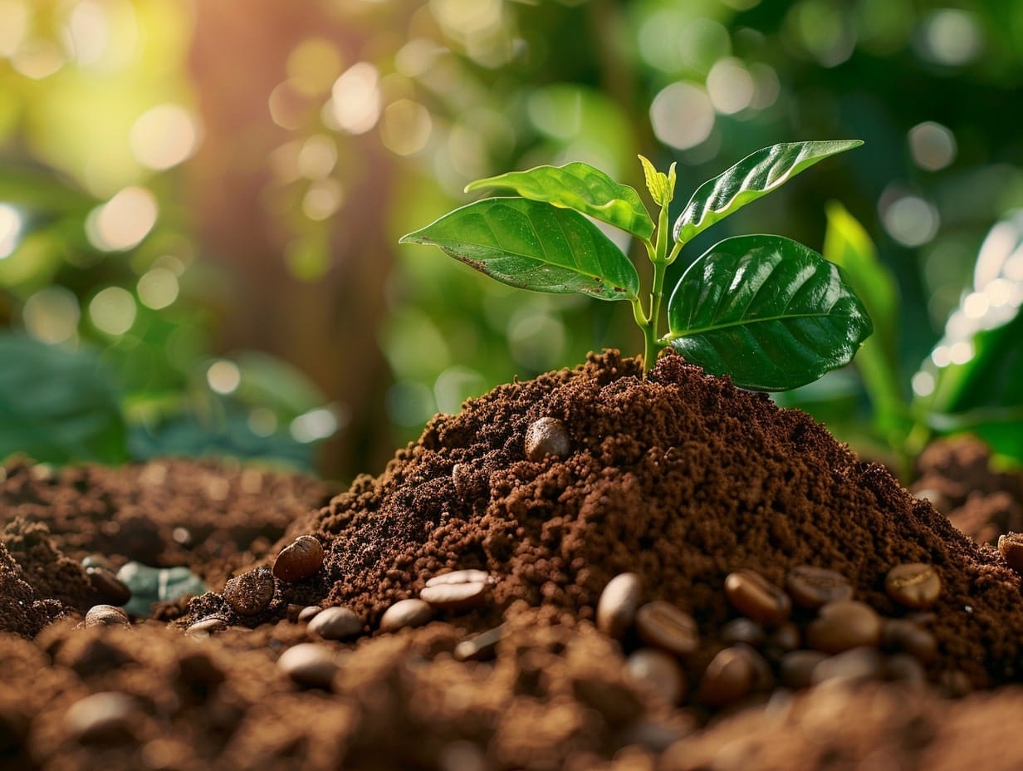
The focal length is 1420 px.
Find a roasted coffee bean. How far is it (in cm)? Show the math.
Location: (844, 626)
Endpoints: (806, 635), (880, 620)
Span in the image = √((880 - 806)² + (635 - 620)²) = 76 px
Actual span ≈ 1.1 cm
Distance = focal length × actual span / span in the image = 1420 × 1.1 / 76 = 20.6 cm
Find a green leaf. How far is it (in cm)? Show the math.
Location: (534, 247)
Endpoints: (403, 237), (638, 276)
Span in the image = √((638 - 403)² + (276 - 237)²) = 238 px
Actual span ≈ 4.1 cm
Distance = focal length × actual span / span in the image = 1420 × 4.1 / 238 = 24.5 cm
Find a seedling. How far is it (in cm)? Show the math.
Location: (717, 292)
Endpoints: (401, 238), (868, 316)
Span in the image = √((868 - 401)² + (316 - 238)²) = 473 px
Actual span ≈ 8.2 cm
Distance = focal length × actual span / span in the image = 1420 × 8.2 / 473 = 24.6 cm
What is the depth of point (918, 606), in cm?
21.6
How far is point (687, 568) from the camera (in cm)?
21.4
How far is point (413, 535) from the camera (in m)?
0.24
